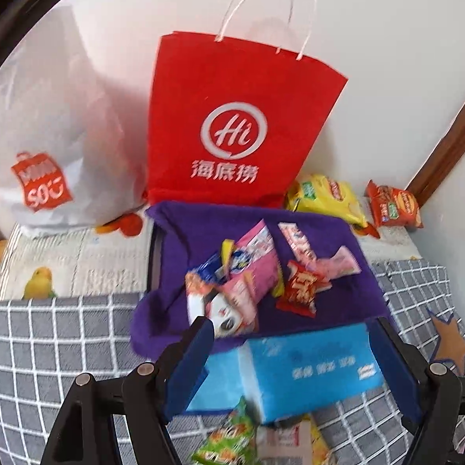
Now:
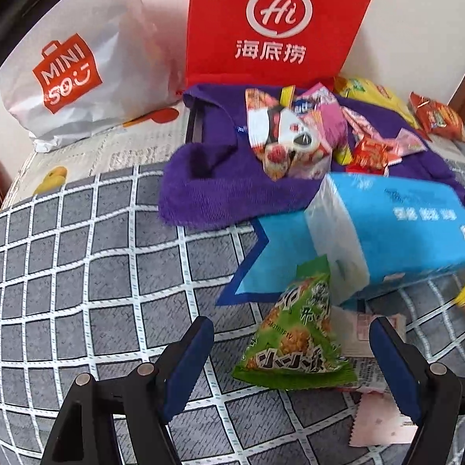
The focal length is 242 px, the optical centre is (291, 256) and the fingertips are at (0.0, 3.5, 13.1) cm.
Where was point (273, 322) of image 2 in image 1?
[218, 440]
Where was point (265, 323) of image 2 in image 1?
[213, 439]
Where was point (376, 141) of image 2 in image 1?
[307, 275]
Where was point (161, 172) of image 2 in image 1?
[130, 306]
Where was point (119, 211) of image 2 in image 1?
[102, 339]
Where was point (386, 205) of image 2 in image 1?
[287, 368]
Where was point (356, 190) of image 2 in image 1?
[265, 359]
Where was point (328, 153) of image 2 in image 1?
[249, 324]
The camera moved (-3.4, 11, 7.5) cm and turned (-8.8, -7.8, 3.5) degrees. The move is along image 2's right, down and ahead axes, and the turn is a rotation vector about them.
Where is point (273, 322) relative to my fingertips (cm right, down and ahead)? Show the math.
Same point in image 1: (218, 440)
Lens distortion: too large to triangulate
Estimated depth ~ 12.7 cm
Right of the camera = (x - centre x) * depth / focal length = (273 - 291) * 12.7 / 242 = -0.9 cm
Down from the camera = (y - centre y) * depth / focal length = (322 - 256) * 12.7 / 242 = 3.5 cm
Offset = (right, down, depth) - fingertips = (-0.9, 3.5, 12.7) - (0.0, 3.5, 13.1) = (-0.9, 0.0, -0.4) cm
Between the fingers? yes
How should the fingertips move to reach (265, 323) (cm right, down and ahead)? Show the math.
Same point in image 1: (213, 439)
Lens distortion: too large to triangulate
Estimated depth ~ 13.0 cm
Right of the camera ~ -1.4 cm
Down from the camera ~ 3.8 cm
Offset = (right, down, depth) - fingertips = (-1.4, 3.8, 13.0) - (0.0, 3.5, 13.1) = (-1.4, 0.3, -0.1) cm
Between the fingers? yes
